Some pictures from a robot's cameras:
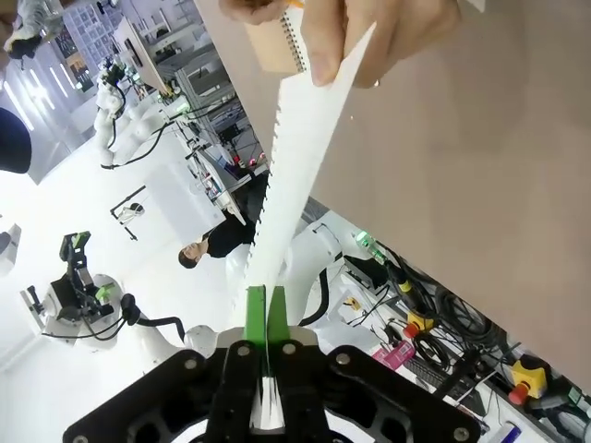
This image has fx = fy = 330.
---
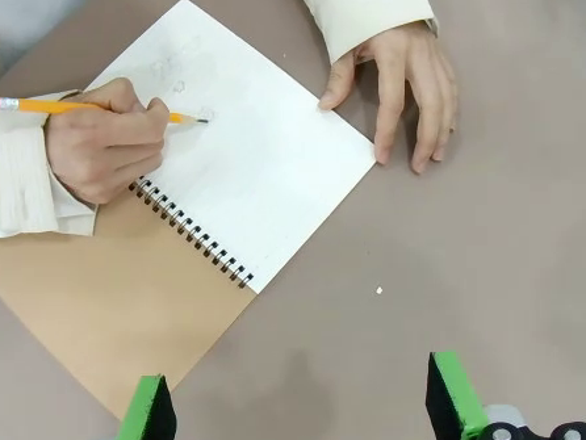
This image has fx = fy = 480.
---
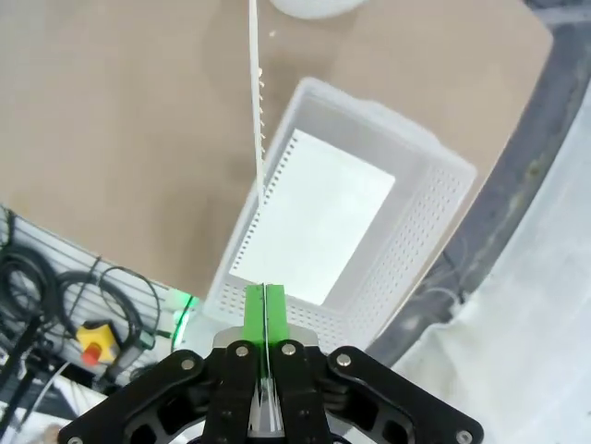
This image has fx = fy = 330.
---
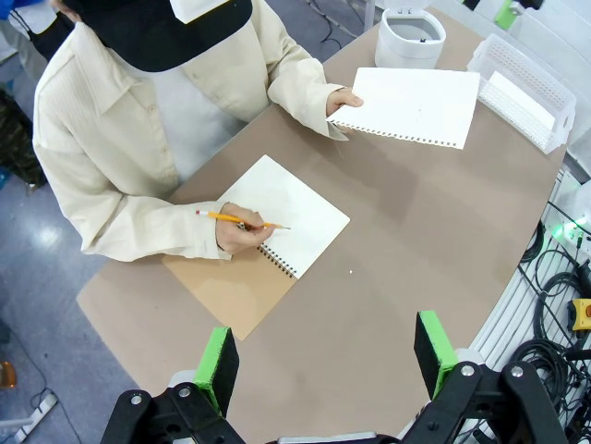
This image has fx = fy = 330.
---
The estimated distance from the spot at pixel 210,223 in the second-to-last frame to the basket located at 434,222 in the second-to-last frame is 269 millimeters.
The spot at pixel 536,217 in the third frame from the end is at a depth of 355 millimeters.
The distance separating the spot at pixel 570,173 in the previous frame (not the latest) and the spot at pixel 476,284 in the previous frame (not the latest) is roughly 759 millimeters.
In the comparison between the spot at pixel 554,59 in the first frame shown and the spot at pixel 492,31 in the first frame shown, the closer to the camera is the spot at pixel 554,59 in the first frame shown.
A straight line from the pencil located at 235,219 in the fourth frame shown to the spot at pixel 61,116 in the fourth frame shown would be 322 millimeters long.
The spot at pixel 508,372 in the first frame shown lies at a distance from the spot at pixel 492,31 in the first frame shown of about 778 millimeters.
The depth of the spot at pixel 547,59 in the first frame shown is 158 millimeters.
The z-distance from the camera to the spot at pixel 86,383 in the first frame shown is 2494 millimeters.
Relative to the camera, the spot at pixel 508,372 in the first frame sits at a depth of 649 millimeters.
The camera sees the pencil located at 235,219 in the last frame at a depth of 516 millimeters.
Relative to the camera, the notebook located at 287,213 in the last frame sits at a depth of 593 millimeters.
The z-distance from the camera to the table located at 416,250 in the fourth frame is 563 millimeters.
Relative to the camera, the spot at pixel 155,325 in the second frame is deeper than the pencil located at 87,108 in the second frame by 53 millimeters.
